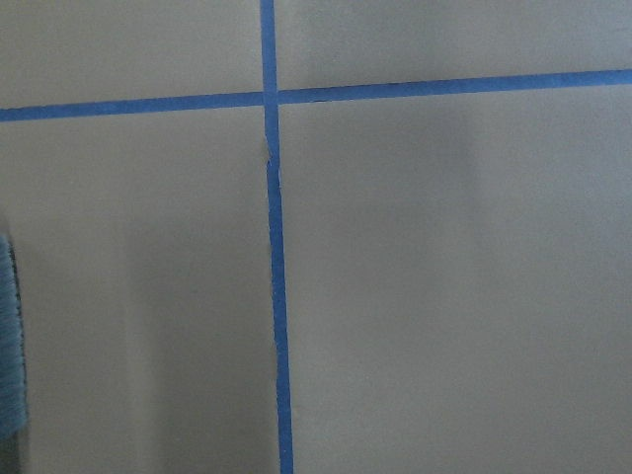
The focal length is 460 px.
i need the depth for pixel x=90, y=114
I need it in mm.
It's about 340 mm away.

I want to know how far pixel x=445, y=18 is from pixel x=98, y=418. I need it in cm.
Around 38.9 cm, point to point.

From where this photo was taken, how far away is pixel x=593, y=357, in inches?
Roughly 12.7 in.

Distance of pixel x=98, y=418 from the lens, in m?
The depth is 0.342 m.

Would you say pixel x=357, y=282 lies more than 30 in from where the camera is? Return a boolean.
false

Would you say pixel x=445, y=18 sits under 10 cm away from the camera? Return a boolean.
false

